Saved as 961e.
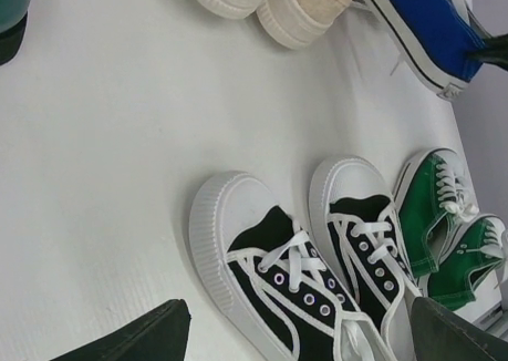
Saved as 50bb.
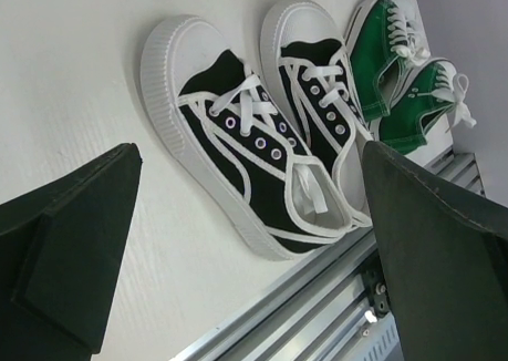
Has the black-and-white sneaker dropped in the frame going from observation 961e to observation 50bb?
no
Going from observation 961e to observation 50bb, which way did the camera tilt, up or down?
down
